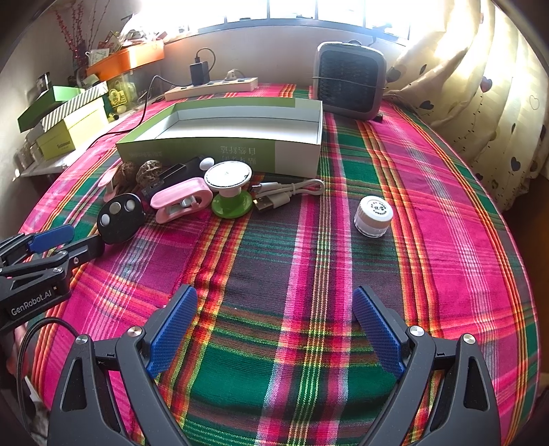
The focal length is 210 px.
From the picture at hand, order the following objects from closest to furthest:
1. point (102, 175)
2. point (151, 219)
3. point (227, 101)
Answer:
1. point (151, 219)
2. point (102, 175)
3. point (227, 101)

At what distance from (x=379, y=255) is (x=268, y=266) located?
7.7 centimetres

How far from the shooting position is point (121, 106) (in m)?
0.460

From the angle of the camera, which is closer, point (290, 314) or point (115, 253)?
point (290, 314)

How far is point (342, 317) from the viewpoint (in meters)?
0.108

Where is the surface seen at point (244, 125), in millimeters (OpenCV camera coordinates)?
(-40, -147, 268)

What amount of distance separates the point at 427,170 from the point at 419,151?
58 millimetres

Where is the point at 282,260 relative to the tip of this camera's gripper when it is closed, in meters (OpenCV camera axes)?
(0.005, -0.017, 0.004)

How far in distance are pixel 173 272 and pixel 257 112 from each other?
0.841ft

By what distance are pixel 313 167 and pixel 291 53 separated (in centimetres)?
53.5

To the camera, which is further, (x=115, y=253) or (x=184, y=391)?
(x=115, y=253)

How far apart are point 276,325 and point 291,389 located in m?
0.037

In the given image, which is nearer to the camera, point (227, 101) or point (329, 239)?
point (329, 239)

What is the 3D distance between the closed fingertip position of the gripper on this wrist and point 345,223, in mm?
72

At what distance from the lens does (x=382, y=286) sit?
0.389ft

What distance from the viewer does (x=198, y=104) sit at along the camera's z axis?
28.1 centimetres

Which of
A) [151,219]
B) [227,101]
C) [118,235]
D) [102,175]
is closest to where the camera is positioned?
[118,235]

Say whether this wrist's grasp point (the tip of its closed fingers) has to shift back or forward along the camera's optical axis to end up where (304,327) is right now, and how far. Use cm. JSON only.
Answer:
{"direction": "back", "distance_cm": 2.4}

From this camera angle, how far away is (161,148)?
0.618 ft

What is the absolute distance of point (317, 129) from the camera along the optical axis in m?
0.257

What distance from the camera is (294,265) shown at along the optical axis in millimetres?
131

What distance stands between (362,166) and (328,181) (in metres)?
0.053

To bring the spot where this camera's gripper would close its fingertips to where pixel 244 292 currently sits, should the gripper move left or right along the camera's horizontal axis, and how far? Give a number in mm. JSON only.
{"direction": "left", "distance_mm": 18}

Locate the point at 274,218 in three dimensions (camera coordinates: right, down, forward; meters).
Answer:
(0.001, -0.009, 0.158)

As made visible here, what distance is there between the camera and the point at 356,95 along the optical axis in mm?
264

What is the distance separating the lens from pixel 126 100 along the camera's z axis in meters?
0.452

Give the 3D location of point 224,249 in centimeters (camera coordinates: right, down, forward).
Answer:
(-3.2, 1.3, 13.9)
